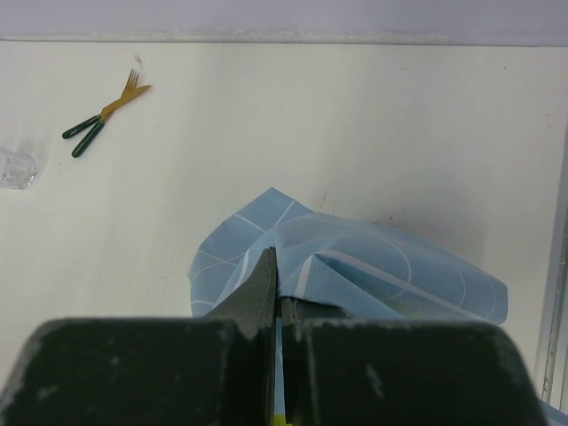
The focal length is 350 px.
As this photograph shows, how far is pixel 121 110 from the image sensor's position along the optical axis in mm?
608

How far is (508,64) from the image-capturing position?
439mm

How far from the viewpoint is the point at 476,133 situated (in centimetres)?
44.0

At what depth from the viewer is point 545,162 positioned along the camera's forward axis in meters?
0.414

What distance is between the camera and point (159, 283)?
539 millimetres

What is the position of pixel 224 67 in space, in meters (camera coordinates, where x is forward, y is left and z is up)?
(0.558, 0.097, 0.238)

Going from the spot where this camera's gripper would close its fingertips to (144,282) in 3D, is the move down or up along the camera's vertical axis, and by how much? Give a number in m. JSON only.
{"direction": "down", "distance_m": 0.092}

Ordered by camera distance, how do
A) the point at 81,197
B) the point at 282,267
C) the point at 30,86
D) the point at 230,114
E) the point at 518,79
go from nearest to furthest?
1. the point at 282,267
2. the point at 518,79
3. the point at 230,114
4. the point at 81,197
5. the point at 30,86

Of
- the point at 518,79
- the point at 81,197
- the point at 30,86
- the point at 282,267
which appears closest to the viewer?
the point at 282,267

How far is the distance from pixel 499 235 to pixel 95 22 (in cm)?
70.9

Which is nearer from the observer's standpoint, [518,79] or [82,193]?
[518,79]

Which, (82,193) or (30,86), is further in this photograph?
(30,86)

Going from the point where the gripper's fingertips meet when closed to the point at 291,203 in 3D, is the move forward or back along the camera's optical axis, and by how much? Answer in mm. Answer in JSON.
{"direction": "forward", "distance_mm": 344}

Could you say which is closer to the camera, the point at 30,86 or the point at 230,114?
the point at 230,114

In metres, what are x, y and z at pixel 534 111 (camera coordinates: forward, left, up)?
(0.425, -0.311, 0.127)

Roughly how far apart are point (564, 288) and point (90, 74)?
0.809 meters

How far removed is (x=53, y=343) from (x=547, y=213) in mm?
502

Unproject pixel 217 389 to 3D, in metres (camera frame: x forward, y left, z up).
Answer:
(0.032, 0.006, -0.016)

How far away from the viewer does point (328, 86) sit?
0.503 metres

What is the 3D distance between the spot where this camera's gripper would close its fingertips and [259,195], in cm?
36.5

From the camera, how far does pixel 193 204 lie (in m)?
0.540

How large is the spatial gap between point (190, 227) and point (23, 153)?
40.6 cm

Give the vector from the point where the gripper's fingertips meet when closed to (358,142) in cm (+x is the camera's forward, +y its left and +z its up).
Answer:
(33.1, -10.6, 11.6)

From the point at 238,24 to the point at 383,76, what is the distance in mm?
233

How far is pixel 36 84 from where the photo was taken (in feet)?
2.217

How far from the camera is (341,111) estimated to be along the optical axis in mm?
493

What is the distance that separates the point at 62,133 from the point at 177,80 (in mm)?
252
